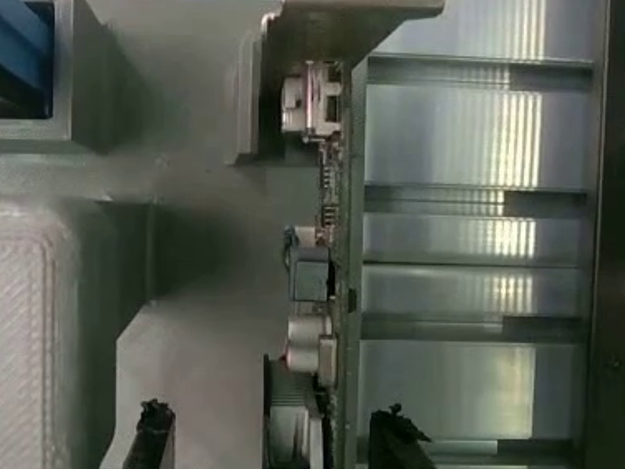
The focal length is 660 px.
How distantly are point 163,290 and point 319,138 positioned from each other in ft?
0.299

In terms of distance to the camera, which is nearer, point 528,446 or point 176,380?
point 176,380

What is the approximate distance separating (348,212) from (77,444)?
0.258 feet

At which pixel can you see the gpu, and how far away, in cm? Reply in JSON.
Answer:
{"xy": [315, 304], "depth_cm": 12.9}

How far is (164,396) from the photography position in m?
0.194

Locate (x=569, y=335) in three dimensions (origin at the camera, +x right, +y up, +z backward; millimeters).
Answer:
(81, -32, -215)

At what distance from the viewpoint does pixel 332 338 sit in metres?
0.122

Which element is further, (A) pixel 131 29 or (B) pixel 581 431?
(B) pixel 581 431

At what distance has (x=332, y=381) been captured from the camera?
0.398ft

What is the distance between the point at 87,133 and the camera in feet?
0.534

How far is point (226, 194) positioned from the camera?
194 mm

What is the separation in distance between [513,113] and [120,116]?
121 mm

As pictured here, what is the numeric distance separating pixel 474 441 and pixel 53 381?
0.601 feet

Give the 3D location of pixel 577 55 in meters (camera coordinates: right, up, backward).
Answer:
(0.082, 0.056, -0.212)

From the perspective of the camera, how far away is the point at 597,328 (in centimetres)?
20.4

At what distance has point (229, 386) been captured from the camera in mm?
197

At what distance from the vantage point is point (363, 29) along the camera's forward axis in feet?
0.292
